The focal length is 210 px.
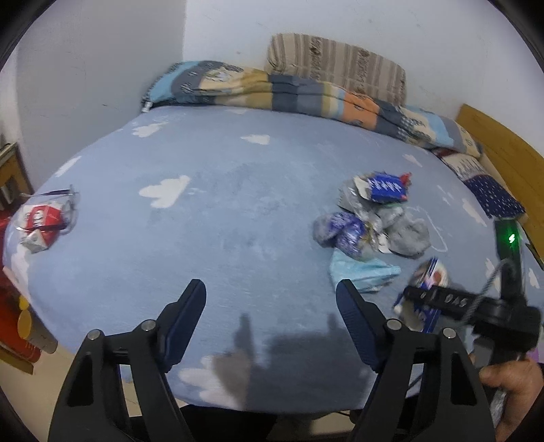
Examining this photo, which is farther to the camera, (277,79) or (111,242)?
(277,79)

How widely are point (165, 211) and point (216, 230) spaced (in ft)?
0.307

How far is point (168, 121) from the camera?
0.605 metres

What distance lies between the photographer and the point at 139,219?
27.2 cm

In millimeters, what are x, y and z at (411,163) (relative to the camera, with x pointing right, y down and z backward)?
(498, -224, -599)

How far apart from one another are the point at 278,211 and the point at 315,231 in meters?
0.064

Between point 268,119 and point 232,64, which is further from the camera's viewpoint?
point 232,64

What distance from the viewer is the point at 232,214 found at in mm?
302

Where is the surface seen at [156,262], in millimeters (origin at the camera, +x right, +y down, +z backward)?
(-142, 44, -228)

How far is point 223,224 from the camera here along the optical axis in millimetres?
285

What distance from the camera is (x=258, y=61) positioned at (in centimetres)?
92.7

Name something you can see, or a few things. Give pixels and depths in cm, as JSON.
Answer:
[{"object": "blue cloud blanket", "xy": [221, 203], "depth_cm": 31.6}]

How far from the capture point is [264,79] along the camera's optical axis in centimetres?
73.1

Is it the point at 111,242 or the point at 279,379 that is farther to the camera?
the point at 111,242

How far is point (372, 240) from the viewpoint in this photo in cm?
23.8

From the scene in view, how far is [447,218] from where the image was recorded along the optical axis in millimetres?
382

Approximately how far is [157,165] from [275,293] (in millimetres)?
360

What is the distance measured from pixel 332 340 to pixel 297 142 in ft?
1.591
